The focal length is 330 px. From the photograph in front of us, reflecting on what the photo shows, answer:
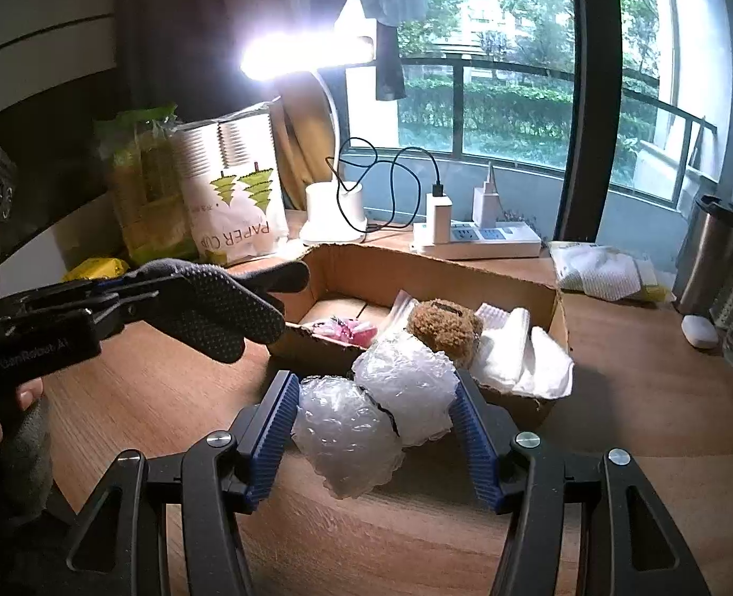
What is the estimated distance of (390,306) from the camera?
35.9 cm

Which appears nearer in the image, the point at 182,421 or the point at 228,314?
the point at 228,314

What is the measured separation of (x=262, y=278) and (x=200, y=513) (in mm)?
148

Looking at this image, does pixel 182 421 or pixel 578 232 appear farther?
pixel 578 232

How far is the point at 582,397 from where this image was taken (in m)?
0.24

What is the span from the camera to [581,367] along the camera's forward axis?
27.1 cm

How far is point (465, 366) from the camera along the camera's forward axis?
22.0 centimetres

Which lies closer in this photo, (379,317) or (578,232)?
(379,317)

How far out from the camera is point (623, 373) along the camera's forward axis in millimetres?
253

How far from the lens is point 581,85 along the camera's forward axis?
359 millimetres

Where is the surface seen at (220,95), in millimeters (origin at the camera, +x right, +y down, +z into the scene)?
(-251, -343, 437)

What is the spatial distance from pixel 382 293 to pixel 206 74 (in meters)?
0.48

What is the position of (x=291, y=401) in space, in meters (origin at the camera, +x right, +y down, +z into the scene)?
(-0.026, 0.036, 0.108)

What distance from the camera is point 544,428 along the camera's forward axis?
22.6 centimetres

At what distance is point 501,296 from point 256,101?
0.47 metres

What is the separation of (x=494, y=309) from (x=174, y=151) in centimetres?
43.7

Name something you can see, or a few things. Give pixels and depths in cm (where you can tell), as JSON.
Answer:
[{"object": "steel tumbler", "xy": [708, 257]}, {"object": "box", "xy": [430, 267], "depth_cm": 31.7}, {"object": "glove", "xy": [218, 307], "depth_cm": 16.4}]

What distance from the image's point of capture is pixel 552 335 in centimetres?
26.0
